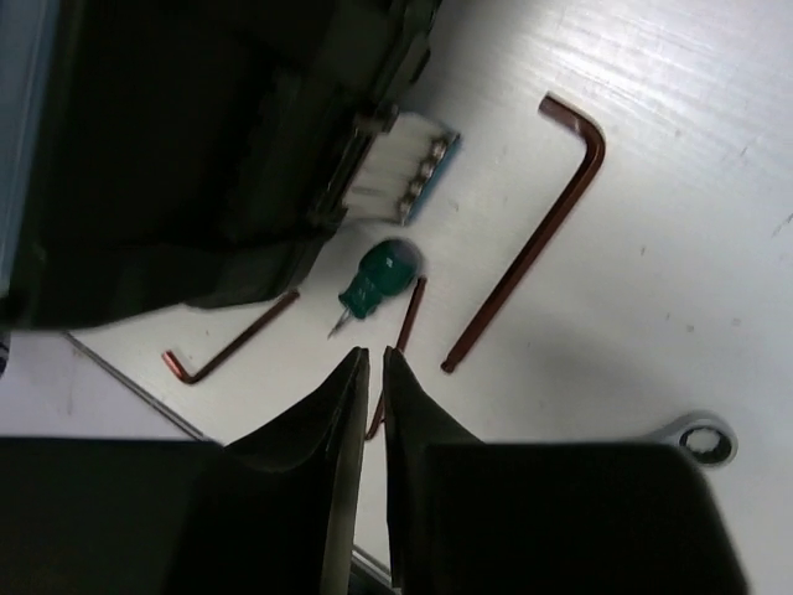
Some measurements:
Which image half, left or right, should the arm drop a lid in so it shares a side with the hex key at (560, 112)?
Right
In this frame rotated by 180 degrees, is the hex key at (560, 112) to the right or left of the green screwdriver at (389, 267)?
Left
